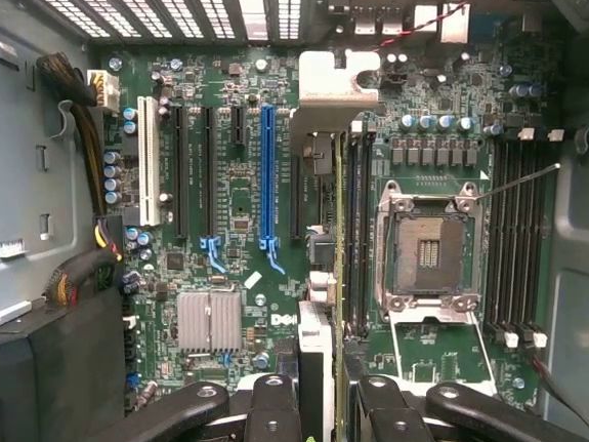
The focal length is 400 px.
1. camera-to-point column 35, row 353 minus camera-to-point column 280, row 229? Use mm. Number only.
-109
